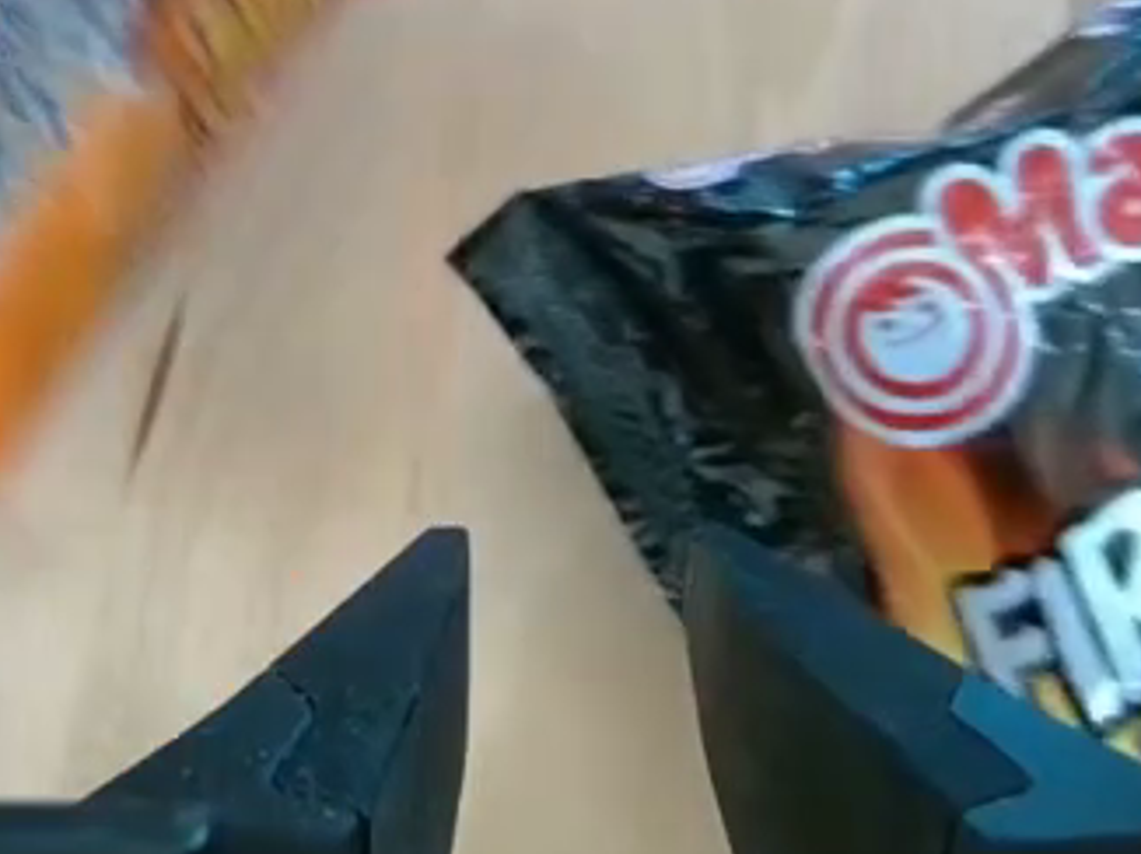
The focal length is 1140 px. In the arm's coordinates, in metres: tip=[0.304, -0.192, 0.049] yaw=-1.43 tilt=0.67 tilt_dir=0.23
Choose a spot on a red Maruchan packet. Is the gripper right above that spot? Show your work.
Red Maruchan packet: pixel (1107, 362)
Spot straight below the gripper: (569, 632)
Offset right in the picture: about 0.055 m
Offset up in the picture: about 0.020 m
Picture right, in the arm's axes = (cos(yaw), sin(yaw)) = (cos(-1.43), sin(-1.43)) = (0.140, -0.990)
Picture up, in the arm's axes = (-sin(yaw), cos(yaw)) = (0.990, 0.140)
Move = offset right * picture right + offset up * picture up = 0.055 * (0.140, -0.990) + 0.020 * (0.990, 0.140) = (0.028, -0.052) m
New position = tip + move = (0.304, -0.192) + (0.028, -0.052) = (0.332, -0.244) m
Length of the move = sqrt(0.028^2 + (-0.052)^2) = 0.059 m
Lined up (within 0.02 m)? 0.059 >= 0.02, so no
